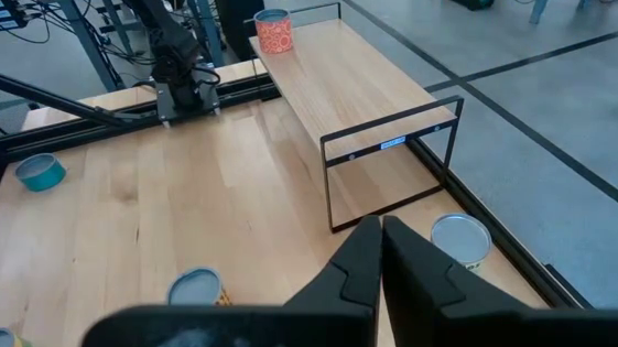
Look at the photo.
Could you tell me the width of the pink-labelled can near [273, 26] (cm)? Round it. 6 centimetres.
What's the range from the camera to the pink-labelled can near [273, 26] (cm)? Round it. 62 centimetres.
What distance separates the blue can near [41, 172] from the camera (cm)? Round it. 61 centimetres.
